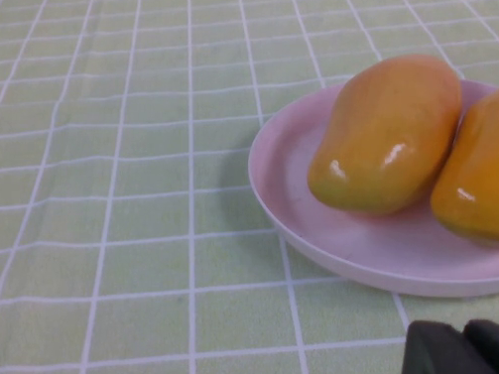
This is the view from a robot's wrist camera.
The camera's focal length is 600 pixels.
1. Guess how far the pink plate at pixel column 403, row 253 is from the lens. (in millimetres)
295 millimetres.
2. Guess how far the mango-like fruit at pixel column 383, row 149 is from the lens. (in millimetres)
285 millimetres.
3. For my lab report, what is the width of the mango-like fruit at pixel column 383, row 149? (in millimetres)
My estimate is 63 millimetres.
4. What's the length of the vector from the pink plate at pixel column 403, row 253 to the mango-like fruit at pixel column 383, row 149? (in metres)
Around 0.052 metres, point to point.
